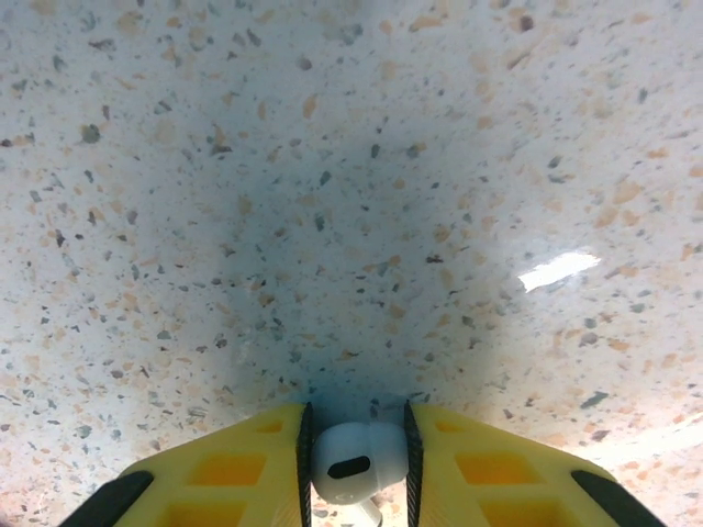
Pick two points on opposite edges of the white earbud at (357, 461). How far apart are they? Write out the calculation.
Physical size ≈ 1.8 cm
Edges: (316, 441), (398, 481)
Size in pixels = √((398 - 316)² + (481 - 441)²) = 91 px
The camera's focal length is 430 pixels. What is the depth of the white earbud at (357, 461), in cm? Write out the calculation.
Distance from the camera = focal length · physical size / size in pixels = 430 · 1.8 / 91 = 8.5 cm
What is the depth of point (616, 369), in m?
0.084
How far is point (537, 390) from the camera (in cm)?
8.7
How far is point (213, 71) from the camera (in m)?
0.072
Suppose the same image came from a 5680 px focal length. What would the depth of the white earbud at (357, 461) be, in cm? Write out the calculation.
Distance from the camera = focal length · physical size / size in pixels = 5680 · 1.8 / 91 = 112.4 cm
